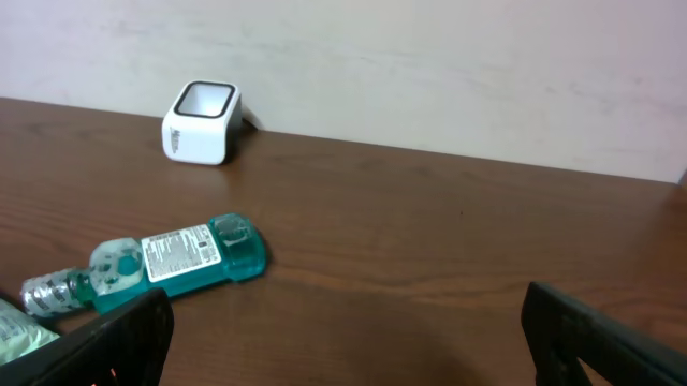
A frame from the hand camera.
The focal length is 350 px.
Prompt: Which is nearest the camera out of the teal mouthwash bottle near (171, 263) and the white barcode scanner near (202, 122)?
Response: The teal mouthwash bottle

Prompt: Tell me: the spot at pixel (362, 199) or the spot at pixel (295, 337), which is nearer the camera?
Response: The spot at pixel (295, 337)

Prompt: What is the Euclidean distance between the white barcode scanner near (202, 122) and the teal mouthwash bottle near (171, 263)? Roughly is fine.
Response: Approximately 24 cm

Prompt: From this vantage point, how far off is the spot at pixel (104, 207)? Roughly is fine.
Response: Approximately 39 cm

